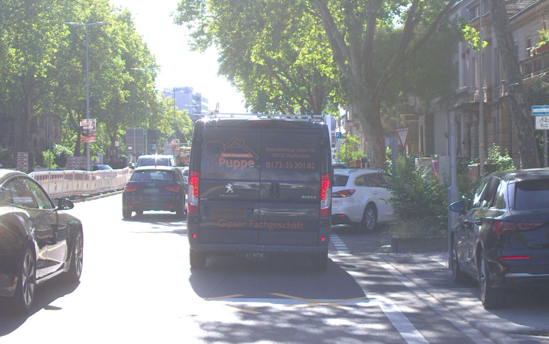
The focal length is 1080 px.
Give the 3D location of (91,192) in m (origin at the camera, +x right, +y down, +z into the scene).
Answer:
(-7.51, 0.83, 44.44)

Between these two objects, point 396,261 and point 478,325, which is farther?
point 396,261

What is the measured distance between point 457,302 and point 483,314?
1009mm

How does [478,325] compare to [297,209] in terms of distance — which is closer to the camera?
[478,325]

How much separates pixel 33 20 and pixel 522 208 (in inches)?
2578

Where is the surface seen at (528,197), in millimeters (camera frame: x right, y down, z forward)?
(2534, 254, 10734)

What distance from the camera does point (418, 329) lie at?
33.0ft

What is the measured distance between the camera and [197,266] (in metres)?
15.3

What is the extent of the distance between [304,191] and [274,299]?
2.63m

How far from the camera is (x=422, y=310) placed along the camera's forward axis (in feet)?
37.9

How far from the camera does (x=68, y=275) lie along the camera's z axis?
1263 cm

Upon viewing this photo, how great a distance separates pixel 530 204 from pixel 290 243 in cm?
453

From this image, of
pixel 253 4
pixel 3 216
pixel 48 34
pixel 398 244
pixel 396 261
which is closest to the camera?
pixel 3 216

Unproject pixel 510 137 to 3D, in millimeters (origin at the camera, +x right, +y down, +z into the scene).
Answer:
(12993, -1885, 59284)

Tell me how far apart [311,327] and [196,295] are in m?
2.77

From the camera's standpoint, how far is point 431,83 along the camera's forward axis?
38963 mm

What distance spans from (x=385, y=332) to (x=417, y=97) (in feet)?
97.4

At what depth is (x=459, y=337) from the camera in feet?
31.7

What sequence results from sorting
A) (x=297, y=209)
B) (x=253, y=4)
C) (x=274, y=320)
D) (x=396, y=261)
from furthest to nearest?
(x=253, y=4)
(x=396, y=261)
(x=297, y=209)
(x=274, y=320)

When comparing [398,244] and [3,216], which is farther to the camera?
[398,244]

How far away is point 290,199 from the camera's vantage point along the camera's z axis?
14.6 m

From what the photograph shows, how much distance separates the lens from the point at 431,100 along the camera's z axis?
38.9 metres

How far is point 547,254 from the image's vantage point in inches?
412
